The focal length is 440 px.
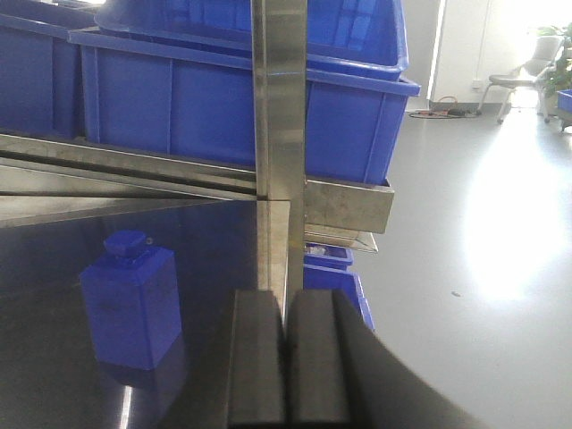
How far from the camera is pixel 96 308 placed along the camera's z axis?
0.949 feet

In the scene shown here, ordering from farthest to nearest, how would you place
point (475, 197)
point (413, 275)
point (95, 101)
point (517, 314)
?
point (475, 197) > point (413, 275) > point (517, 314) > point (95, 101)

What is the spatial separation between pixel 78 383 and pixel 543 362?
1465 mm

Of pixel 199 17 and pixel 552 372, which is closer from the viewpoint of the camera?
pixel 199 17

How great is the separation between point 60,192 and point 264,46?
32.9 centimetres

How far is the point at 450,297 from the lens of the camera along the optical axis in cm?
165.1

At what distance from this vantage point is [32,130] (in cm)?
67.0

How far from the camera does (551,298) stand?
5.439ft

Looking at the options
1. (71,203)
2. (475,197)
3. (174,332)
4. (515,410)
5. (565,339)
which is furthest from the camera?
(475,197)

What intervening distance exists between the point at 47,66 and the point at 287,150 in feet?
1.25

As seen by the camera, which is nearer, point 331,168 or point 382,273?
point 331,168

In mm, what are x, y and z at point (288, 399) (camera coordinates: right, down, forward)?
(0, 37, 81)

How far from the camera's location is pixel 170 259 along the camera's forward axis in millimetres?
306

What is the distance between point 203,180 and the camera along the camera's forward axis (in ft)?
1.98

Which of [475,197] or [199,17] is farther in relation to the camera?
[475,197]

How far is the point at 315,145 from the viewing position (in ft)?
2.02

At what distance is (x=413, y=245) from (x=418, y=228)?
189 mm

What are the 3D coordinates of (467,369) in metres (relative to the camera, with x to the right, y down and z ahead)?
(0.544, 0.506, 1.319)

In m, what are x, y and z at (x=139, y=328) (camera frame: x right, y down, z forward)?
(-0.095, 0.084, 0.288)

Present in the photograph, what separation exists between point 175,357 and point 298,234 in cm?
31.3

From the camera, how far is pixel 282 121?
532 millimetres

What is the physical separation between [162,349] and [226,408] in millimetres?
249

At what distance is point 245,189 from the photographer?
590mm
